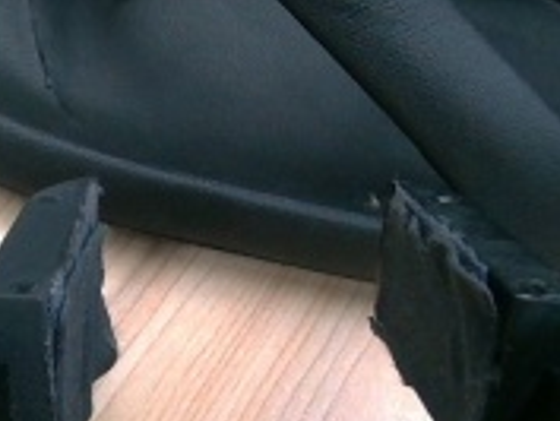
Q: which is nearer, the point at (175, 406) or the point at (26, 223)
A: The point at (26, 223)
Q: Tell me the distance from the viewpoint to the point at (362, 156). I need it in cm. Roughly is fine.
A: 16 cm
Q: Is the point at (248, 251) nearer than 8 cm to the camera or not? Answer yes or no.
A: No
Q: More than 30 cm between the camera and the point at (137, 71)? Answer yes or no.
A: No
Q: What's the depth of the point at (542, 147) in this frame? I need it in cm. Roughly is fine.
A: 14 cm
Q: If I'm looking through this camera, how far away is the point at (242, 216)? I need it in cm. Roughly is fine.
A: 15 cm
